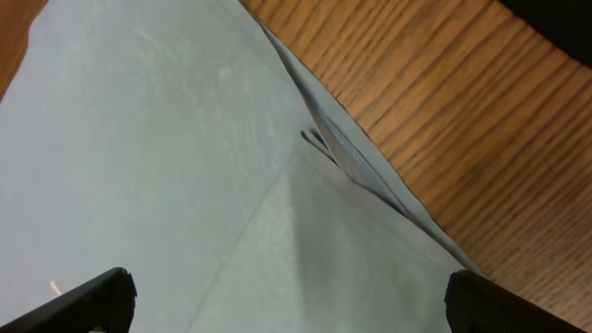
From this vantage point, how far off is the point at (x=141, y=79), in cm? 22.5
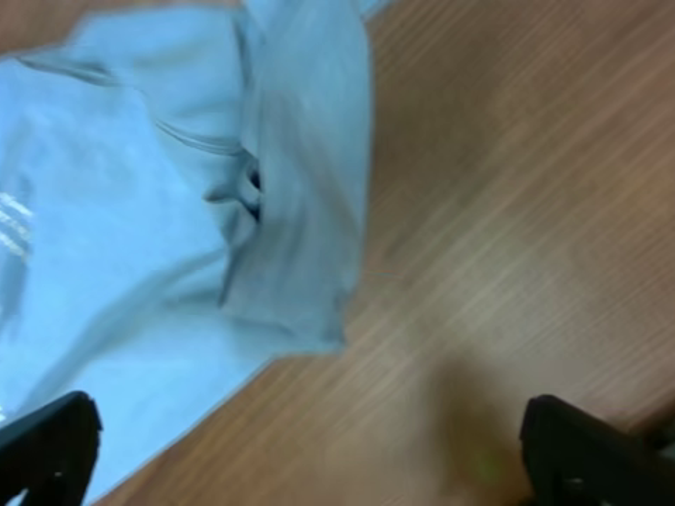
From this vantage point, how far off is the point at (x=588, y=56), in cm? 21.5
